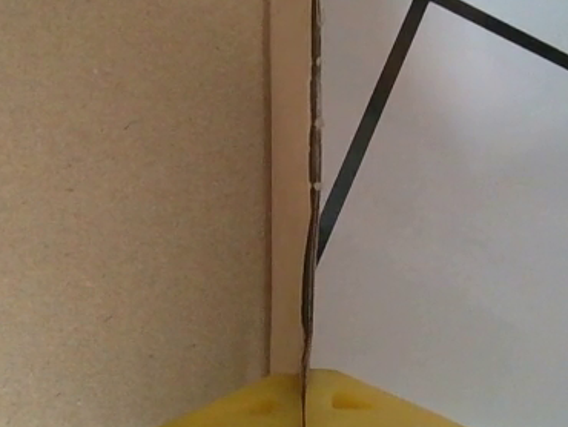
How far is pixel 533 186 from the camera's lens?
14.7 cm

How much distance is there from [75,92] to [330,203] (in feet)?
0.209

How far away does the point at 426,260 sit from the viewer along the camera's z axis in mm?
142

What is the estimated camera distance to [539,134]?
5.86 inches

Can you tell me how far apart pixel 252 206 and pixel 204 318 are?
28 millimetres

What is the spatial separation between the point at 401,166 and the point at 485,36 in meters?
0.041

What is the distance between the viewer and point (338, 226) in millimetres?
140

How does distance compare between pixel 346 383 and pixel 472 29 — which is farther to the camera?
pixel 472 29

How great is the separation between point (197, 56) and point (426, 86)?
5.6 cm

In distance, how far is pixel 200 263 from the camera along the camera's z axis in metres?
0.139

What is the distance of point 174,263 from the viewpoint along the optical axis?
138 millimetres

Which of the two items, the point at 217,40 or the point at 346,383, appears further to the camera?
the point at 217,40

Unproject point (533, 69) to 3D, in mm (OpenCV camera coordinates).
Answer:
(63, -36, 150)

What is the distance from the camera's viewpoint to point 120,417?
131 mm

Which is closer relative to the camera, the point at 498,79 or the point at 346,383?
the point at 346,383

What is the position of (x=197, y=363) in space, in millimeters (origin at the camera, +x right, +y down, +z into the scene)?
(-19, 33, 135)

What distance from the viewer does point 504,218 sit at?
5.74 inches

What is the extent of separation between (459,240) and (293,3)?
0.232ft

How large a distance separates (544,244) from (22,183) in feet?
0.401

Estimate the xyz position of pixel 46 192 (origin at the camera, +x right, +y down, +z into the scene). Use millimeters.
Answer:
(-52, -5, 134)

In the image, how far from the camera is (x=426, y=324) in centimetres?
14.1
